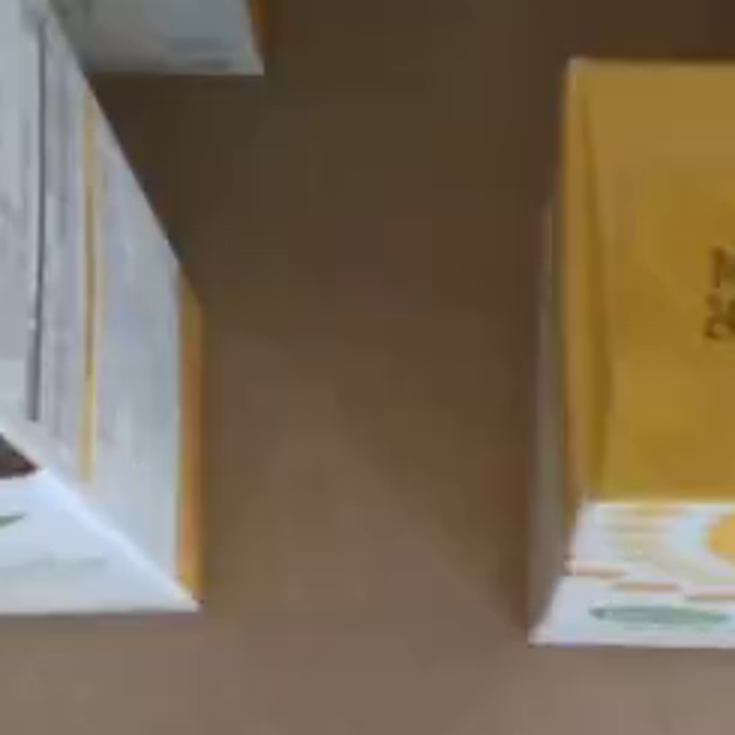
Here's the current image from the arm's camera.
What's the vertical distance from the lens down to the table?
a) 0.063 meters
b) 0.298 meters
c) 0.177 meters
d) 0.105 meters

b)

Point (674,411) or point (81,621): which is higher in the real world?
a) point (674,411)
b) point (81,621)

a)

